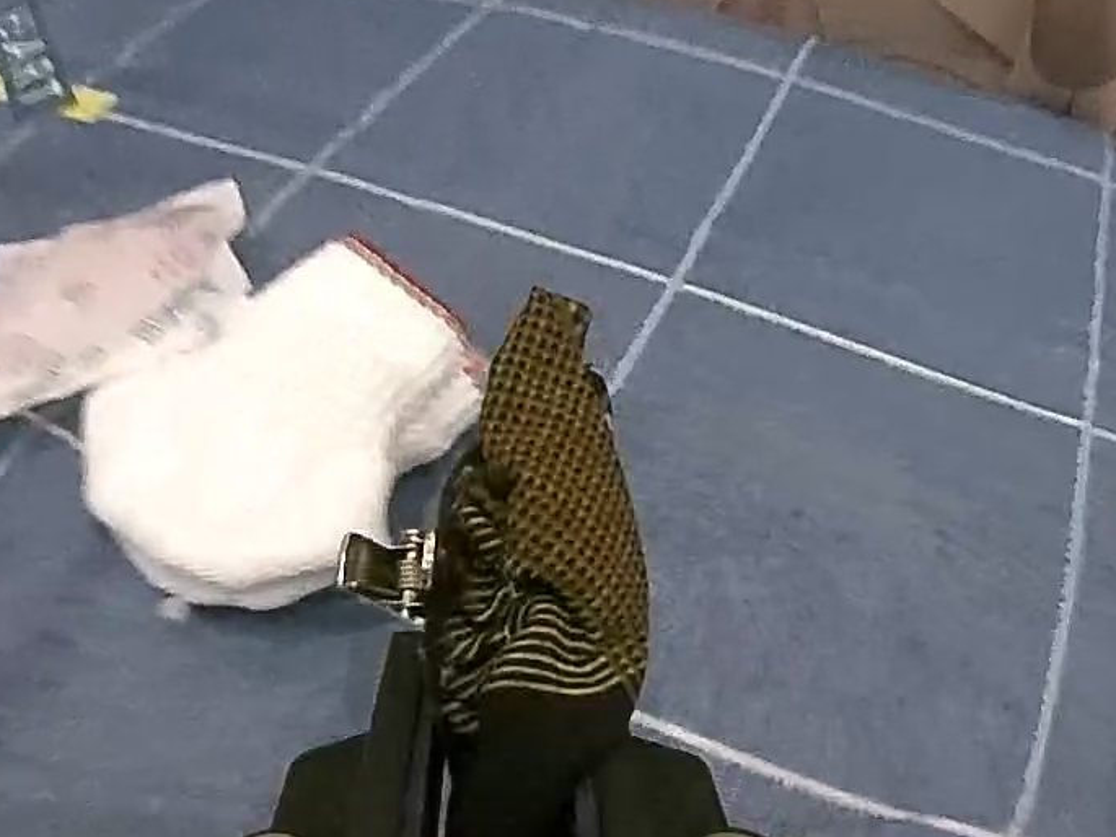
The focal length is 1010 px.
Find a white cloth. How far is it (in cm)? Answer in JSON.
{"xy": [237, 460], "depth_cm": 20.6}
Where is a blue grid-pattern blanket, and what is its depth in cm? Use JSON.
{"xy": [1041, 520], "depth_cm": 22.3}
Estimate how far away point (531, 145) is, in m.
0.325
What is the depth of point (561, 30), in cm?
37.4
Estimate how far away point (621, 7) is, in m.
0.387
